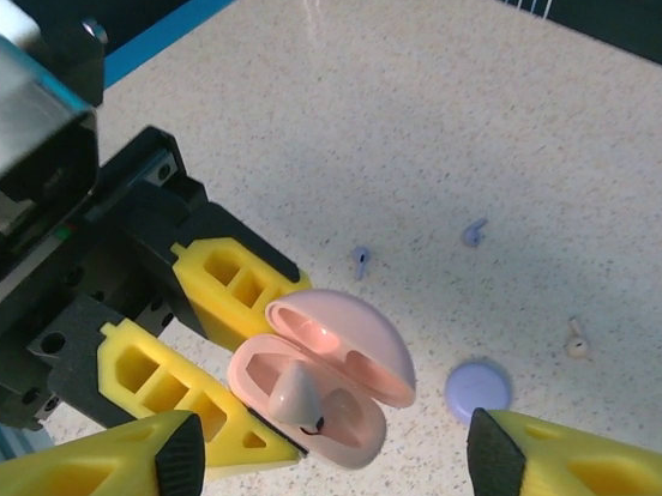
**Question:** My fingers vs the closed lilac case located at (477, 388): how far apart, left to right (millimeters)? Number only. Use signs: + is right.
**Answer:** +111

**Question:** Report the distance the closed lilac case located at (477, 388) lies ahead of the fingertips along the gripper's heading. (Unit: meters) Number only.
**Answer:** 0.210

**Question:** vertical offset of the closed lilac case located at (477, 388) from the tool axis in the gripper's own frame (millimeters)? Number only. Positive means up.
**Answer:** -176

